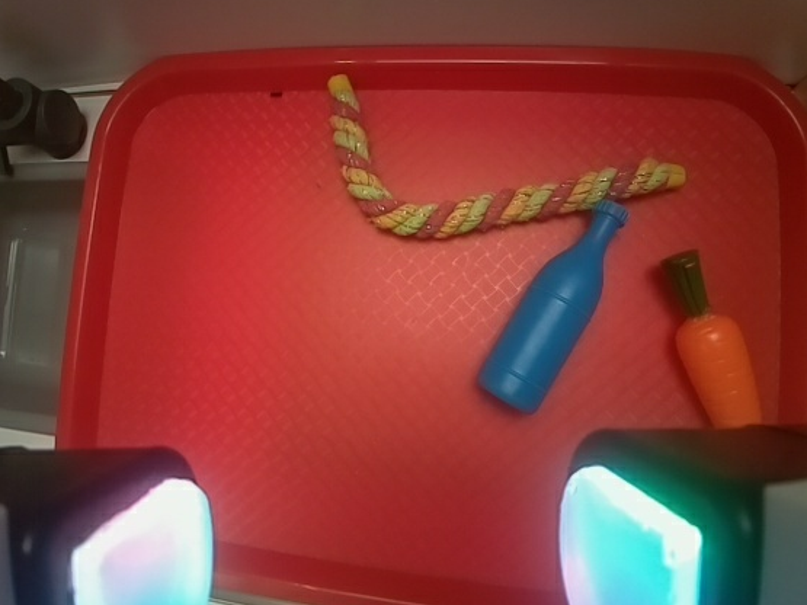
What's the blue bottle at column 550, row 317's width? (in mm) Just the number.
32
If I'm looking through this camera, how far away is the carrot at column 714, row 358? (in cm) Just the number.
21.1
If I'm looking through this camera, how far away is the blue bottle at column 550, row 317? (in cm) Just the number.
22.0
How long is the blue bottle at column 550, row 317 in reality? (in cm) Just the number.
10.9
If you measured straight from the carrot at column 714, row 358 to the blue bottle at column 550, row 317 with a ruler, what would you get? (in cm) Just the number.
7.8
